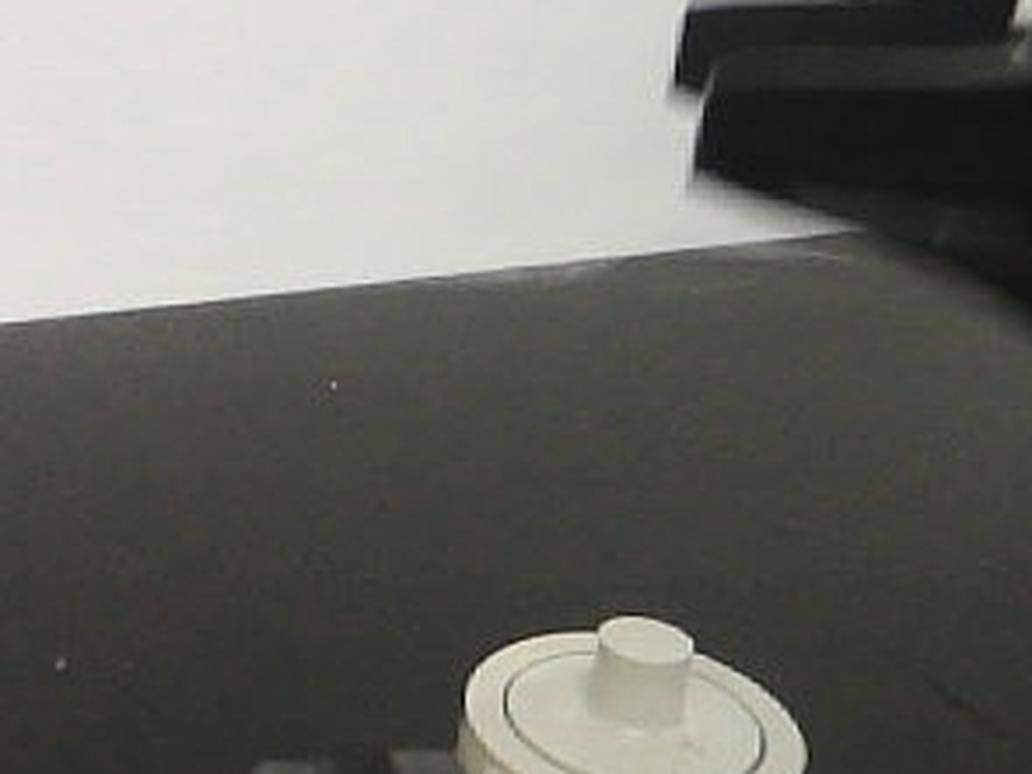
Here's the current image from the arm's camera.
Operator: pos of the round knob relative to cam, x right, y up, z backward, in metres
Robot: (0.064, -0.054, -0.386)
